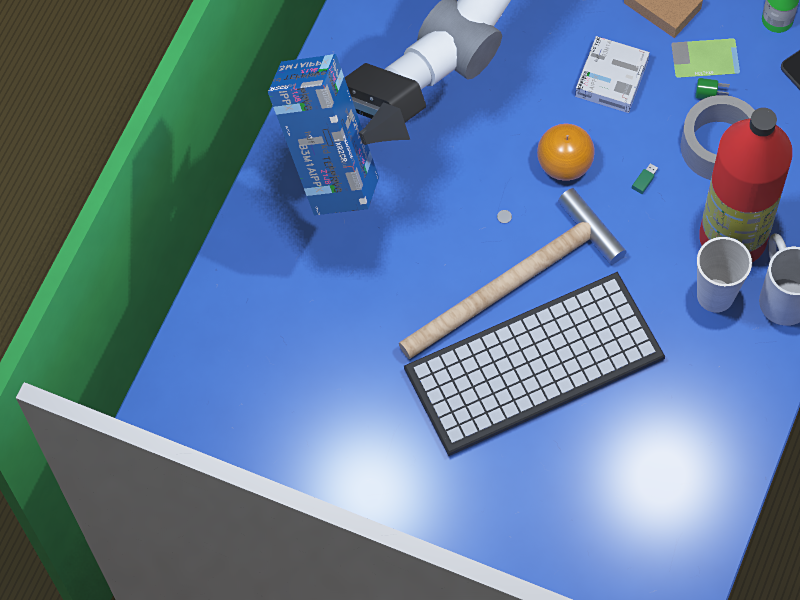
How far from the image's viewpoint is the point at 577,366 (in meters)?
2.754

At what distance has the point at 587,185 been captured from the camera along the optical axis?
113.26 inches

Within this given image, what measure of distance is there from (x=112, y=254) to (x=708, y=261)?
29.99 inches

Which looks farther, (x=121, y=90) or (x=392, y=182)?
(x=121, y=90)

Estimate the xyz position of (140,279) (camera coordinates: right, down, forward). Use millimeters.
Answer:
(-353, -28, 2997)

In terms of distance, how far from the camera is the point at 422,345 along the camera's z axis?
276.8cm

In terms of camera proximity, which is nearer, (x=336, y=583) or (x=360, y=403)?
(x=336, y=583)

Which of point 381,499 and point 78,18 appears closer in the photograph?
point 381,499

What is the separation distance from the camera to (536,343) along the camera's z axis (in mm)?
2772

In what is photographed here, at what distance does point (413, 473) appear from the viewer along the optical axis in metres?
2.720

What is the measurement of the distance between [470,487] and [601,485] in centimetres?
16.1

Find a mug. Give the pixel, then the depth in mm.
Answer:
(781, 284), 2808 mm

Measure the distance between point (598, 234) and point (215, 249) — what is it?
0.494m

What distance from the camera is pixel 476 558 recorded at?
8.770ft

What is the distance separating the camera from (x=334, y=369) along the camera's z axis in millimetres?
2779

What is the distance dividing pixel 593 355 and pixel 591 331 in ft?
0.107

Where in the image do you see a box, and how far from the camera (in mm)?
[324, 134], 2616 mm

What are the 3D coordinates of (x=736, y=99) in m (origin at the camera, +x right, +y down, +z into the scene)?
(0.438, -0.261, 2.869)

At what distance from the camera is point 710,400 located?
108.26 inches
